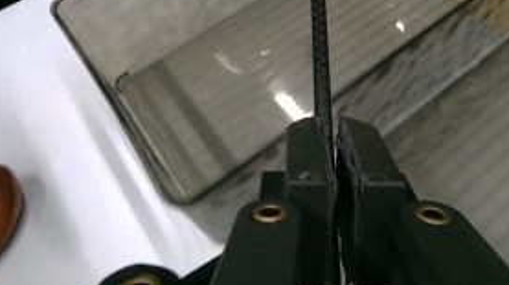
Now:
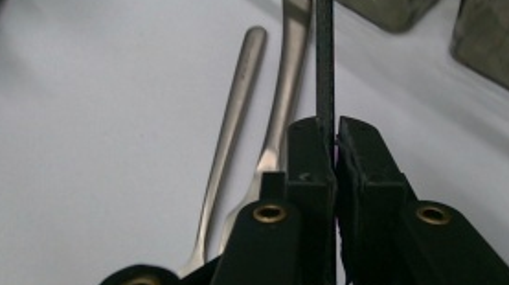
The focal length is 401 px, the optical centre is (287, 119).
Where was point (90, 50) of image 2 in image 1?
out of view
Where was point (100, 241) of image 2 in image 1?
out of view
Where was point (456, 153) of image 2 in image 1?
out of view
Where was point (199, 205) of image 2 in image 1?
out of view
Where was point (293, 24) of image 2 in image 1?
out of view
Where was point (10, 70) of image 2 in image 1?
out of view
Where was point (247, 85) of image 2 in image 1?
out of view
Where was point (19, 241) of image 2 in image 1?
out of view
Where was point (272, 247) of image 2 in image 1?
on the gripper
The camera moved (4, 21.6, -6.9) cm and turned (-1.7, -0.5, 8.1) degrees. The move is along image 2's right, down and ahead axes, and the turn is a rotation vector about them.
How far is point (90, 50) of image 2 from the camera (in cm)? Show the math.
Same point in image 1: out of view, so can't triangulate
Depth by eye ≈ 25.2 cm
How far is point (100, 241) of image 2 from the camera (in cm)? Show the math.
Same point in image 1: out of view, so can't triangulate
Depth by eye ≈ 18.8 cm
